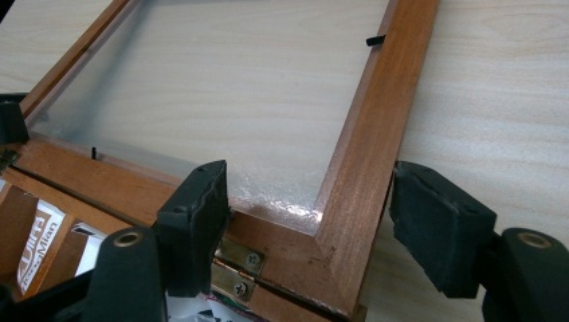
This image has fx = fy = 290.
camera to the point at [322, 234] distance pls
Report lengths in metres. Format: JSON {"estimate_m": 0.092}
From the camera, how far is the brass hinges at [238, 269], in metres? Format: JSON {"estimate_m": 0.095}
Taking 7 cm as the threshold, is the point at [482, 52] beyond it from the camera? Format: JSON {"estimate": true}
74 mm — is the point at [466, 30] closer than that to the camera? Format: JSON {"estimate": false}
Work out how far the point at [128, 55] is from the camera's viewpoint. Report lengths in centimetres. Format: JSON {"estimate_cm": 25.1}
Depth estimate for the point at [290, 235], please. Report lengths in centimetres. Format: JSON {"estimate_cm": 9.5}
